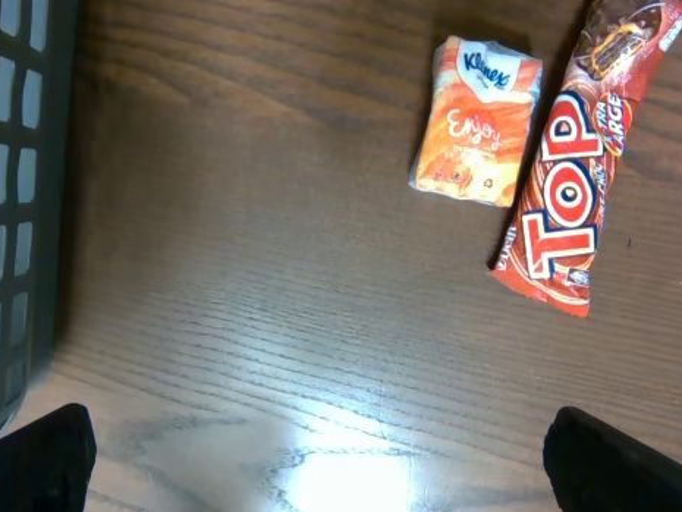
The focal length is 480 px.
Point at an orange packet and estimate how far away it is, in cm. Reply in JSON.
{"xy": [486, 75], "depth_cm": 22.8}
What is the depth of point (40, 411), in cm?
30.7
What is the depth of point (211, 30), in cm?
26.6
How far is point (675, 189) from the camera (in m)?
0.26
